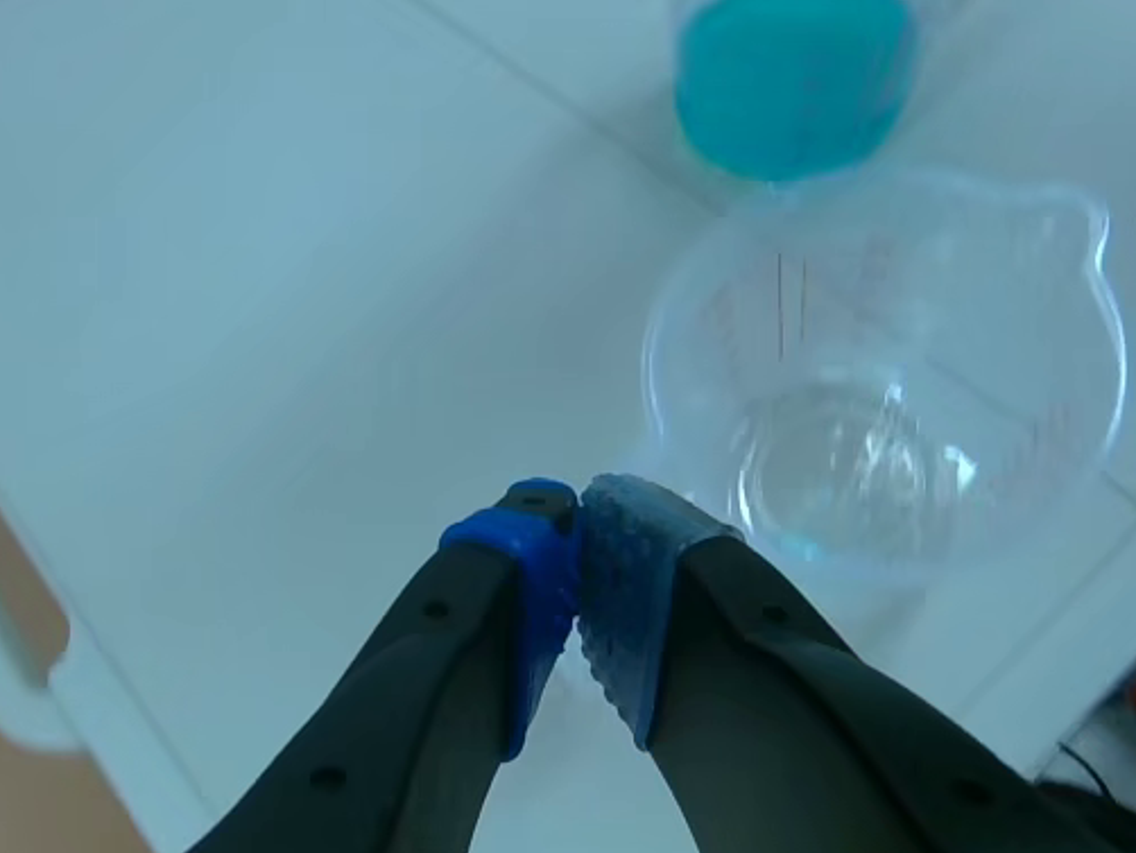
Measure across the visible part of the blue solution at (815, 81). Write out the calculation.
Real span ≈ 7.2 cm
Opposite edges: (680, 79), (910, 84)
Span in the image = √((910 − 680)² + (84 − 79)²) = 230 px
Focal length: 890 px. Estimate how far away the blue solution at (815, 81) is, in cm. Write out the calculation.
Depth = focal length × real span ÷ span in the image = 890 × 7.2 ÷ 230 = 27.9 cm
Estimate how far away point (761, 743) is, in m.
0.09
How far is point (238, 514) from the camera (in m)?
0.29
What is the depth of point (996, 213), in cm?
28.4
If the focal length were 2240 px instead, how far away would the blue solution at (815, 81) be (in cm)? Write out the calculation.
Depth = focal length × real span ÷ span in the image = 2240 × 7.2 ÷ 230 = 70.1 cm
